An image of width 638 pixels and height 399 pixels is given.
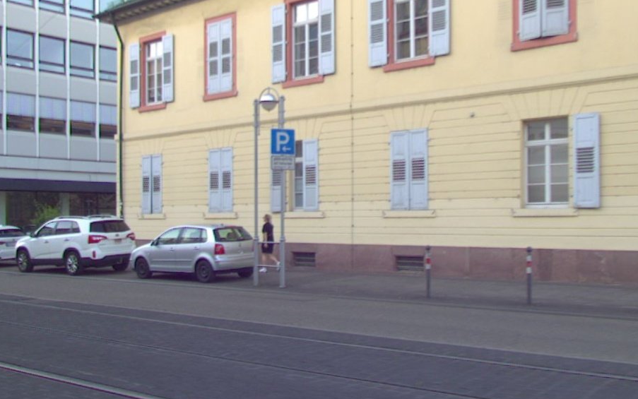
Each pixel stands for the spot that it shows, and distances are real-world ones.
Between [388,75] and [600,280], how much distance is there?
286 inches

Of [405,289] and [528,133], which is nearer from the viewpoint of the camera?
[405,289]

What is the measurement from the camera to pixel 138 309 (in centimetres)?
1249

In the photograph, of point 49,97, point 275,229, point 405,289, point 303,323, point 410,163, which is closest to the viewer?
point 303,323

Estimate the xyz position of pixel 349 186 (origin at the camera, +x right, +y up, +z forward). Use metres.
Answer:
(0.84, 0.34, 19.43)

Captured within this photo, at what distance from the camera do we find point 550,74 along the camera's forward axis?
52.6 feet

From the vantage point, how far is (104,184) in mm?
38006

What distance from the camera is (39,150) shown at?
121ft

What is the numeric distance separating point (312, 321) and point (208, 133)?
13260mm

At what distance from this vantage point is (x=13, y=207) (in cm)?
4258

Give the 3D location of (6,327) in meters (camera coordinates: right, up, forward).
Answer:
(-4.27, -1.70, 9.50)

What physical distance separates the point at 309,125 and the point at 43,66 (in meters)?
22.9

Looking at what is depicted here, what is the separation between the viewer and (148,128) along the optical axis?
25.0 m

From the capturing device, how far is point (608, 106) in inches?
601

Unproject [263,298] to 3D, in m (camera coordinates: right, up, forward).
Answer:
(-1.15, -1.98, 14.40)

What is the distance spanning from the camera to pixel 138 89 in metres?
25.2

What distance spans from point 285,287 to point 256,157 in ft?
21.5

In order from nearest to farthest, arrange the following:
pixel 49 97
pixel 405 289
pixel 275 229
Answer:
pixel 405 289 < pixel 275 229 < pixel 49 97

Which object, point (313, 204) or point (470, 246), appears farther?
point (313, 204)

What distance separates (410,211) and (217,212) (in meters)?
7.23

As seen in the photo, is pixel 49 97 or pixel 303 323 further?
pixel 49 97

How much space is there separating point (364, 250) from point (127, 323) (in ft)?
32.6

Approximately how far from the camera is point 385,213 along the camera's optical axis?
1866 cm
